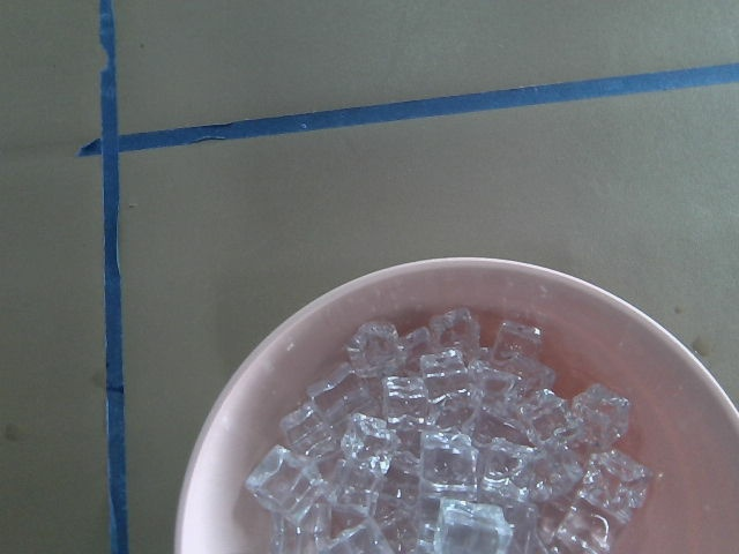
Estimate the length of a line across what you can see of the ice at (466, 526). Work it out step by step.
True size ≈ 2.8 cm
Opposite edges: (438, 526), (510, 526)
Apparent size = 510 − 438 = 72 px
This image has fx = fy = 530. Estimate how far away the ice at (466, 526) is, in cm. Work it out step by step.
Distance = focal length × true size / apparent size = 530 × 2.8 / 72 = 20.6 cm
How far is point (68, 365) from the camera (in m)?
0.30
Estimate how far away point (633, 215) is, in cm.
28.3
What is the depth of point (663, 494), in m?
0.22
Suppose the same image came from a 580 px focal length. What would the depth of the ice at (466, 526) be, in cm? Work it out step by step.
Distance = focal length × true size / apparent size = 580 × 2.8 / 72 = 22.6 cm
